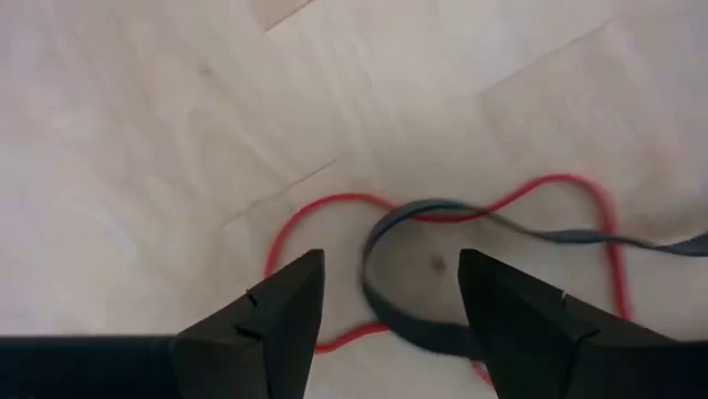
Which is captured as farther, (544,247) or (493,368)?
(544,247)

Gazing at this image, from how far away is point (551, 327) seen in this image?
64 mm

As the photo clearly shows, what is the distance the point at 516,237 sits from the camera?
111 mm

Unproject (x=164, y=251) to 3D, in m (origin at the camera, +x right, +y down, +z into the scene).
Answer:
(-0.065, 0.017, 0.122)

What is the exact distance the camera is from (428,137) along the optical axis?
0.111 m

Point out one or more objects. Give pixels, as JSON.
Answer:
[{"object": "flat dark grey band", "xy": [373, 298]}]

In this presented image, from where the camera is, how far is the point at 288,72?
0.370ft

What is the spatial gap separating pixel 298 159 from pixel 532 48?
3.10 inches

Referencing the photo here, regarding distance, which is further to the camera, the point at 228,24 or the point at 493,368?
the point at 228,24

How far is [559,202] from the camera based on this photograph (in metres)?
0.109

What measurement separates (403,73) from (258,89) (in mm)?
46

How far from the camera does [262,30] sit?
0.112 m

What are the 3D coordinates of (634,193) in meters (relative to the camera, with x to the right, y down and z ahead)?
(0.084, -0.003, 0.107)

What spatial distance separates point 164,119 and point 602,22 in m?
0.138

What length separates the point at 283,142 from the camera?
0.115 m

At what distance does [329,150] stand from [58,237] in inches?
3.97

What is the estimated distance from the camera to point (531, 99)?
0.107 meters
